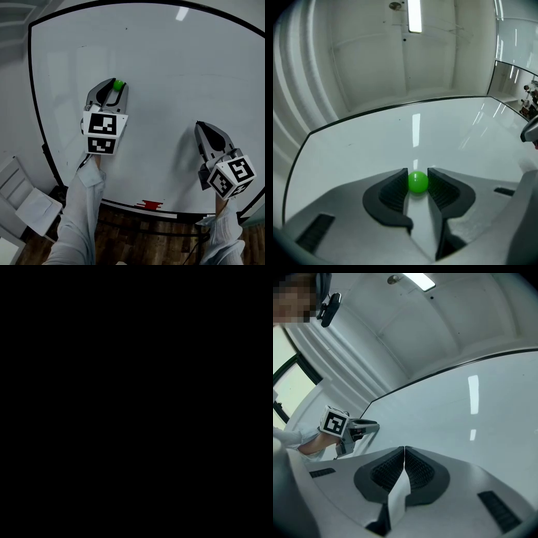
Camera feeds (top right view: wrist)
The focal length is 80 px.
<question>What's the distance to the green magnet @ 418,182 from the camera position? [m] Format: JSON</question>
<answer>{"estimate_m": 0.095}</answer>
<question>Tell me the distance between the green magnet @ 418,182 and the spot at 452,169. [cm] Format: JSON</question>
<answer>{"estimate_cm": 6.2}</answer>
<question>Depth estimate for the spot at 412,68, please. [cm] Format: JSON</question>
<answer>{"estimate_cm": 158.1}</answer>
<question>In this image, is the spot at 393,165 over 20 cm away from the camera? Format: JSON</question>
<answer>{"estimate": false}</answer>
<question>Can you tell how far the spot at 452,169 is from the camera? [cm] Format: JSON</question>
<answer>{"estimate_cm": 10.7}</answer>
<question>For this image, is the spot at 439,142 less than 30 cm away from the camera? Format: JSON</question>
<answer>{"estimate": true}</answer>
